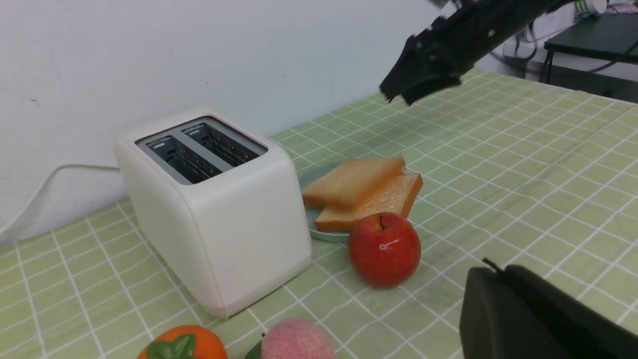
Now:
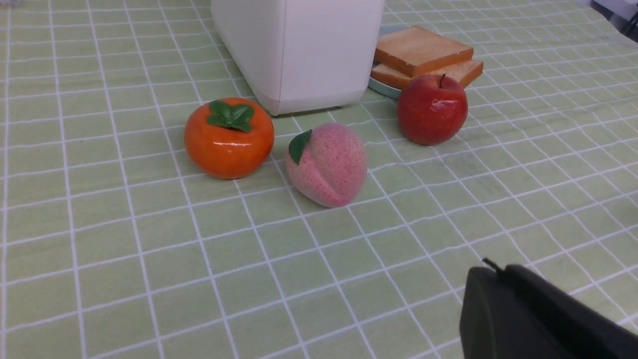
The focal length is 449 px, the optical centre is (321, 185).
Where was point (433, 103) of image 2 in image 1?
[382, 249]
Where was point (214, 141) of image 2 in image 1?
out of view
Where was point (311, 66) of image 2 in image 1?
[244, 260]
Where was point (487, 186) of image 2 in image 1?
hidden
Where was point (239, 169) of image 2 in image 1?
out of view
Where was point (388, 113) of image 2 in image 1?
[345, 261]
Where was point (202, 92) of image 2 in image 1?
[147, 317]
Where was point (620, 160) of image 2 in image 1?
[593, 223]
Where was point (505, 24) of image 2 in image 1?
[430, 116]
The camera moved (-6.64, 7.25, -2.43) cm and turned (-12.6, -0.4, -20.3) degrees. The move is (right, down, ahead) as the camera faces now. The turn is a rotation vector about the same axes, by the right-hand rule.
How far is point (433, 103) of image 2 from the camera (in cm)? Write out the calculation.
Same point in image 1: (382, 249)
Lens distortion: small
Corrected for the turn = (382, 249) rotated by (12.6, 0.4, 20.3) degrees = (376, 169)
Shift in y = 169 − 103 = 66 px
Pixels from centre = 169 − 185 = -16 px
Depth = (focal length × move down − pixels from centre × move ahead) ÷ shift = (449 × 7.25 − (-16) × (-2.43)) ÷ 66 = (3255.25 − 38.88) ÷ 66 = 3216.37 ÷ 66 = 48.7 cm
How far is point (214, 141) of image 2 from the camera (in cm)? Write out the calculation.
Same point in image 1: out of view, so can't triangulate
Estimated depth ≈ 40.0 cm
